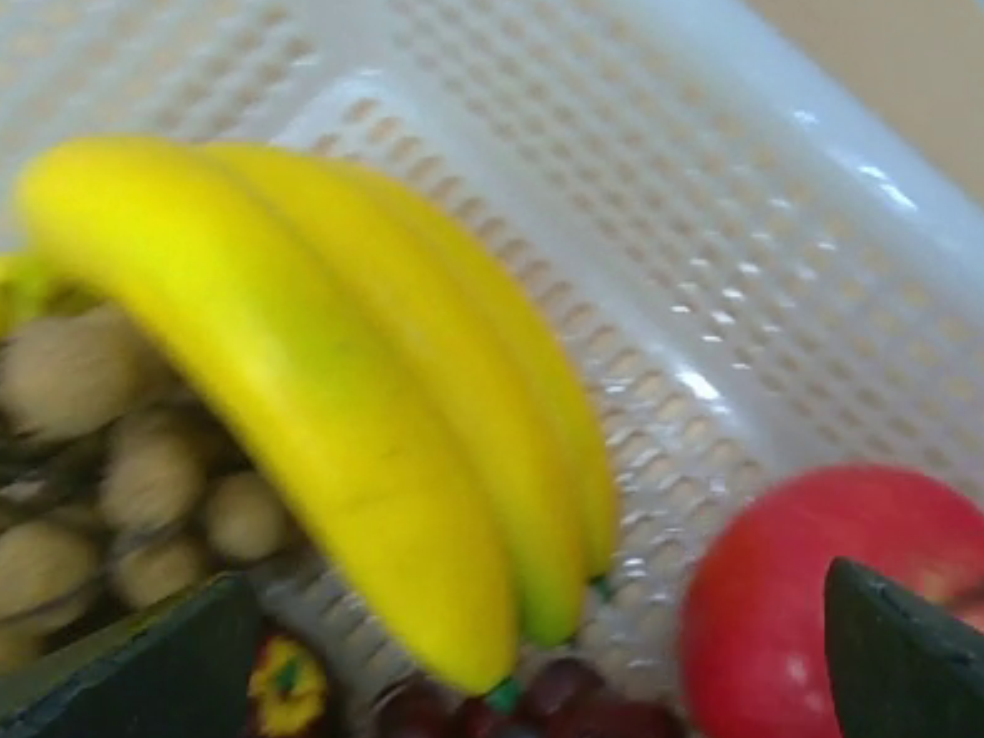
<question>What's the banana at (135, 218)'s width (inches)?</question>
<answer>1.4</answer>
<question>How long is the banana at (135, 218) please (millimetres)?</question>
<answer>136</answer>
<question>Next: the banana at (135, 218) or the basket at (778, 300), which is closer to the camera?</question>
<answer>banana</answer>
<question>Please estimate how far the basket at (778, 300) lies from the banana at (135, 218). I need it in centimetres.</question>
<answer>14.2</answer>
